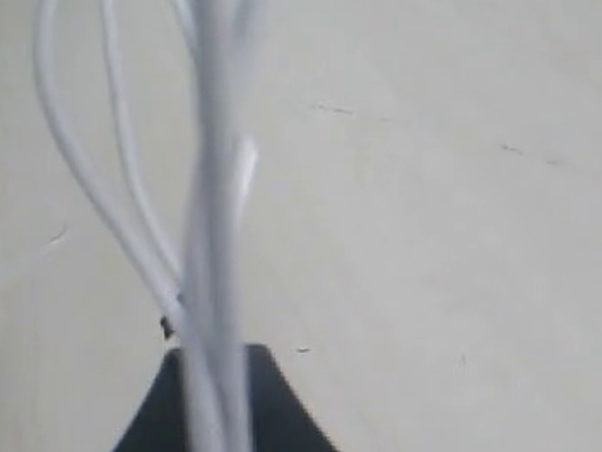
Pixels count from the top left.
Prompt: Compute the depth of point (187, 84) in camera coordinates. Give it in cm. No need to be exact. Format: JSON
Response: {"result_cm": 62}

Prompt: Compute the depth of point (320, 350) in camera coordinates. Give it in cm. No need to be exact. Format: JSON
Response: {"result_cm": 43}

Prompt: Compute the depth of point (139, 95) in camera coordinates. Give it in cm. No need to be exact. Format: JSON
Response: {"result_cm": 63}

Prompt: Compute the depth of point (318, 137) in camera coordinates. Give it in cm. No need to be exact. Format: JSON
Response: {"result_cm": 55}

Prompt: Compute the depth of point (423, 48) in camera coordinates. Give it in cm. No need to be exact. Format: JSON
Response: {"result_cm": 60}

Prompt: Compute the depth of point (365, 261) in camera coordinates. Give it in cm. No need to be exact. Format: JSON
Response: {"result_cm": 47}

